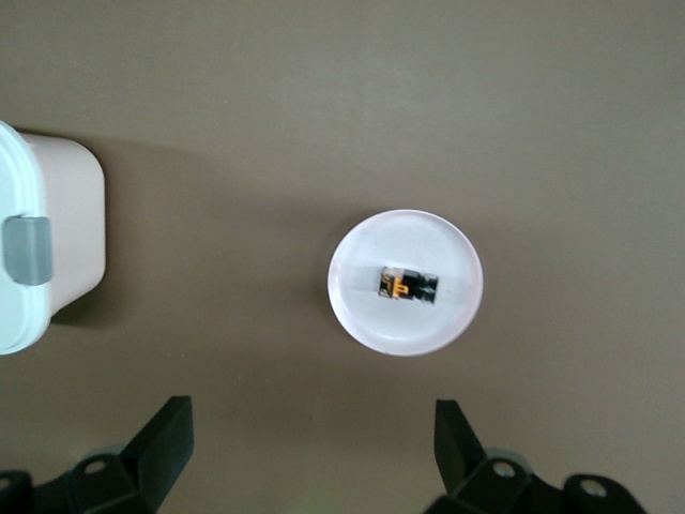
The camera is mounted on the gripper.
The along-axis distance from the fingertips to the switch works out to 12.5 inches.
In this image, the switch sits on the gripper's right.
